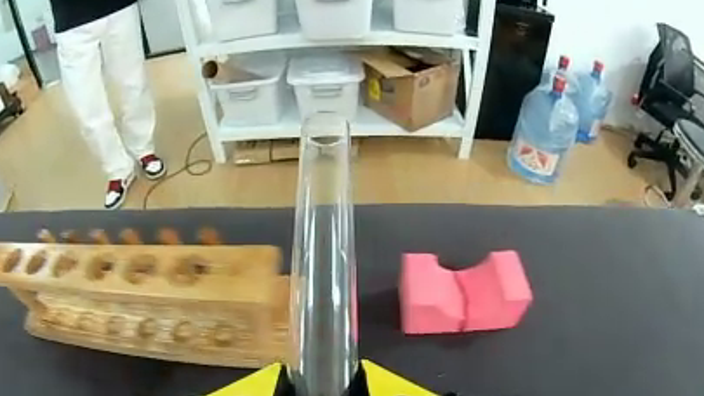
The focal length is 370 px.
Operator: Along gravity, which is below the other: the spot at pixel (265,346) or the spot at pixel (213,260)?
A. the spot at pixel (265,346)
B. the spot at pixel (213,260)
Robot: A.
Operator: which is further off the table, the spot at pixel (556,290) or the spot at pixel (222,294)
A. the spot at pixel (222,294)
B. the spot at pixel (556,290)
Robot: A.
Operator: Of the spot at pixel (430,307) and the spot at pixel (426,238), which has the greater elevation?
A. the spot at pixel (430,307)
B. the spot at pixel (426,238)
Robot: A.
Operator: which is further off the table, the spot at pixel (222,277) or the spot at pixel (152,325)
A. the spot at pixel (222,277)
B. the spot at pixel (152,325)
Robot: A.
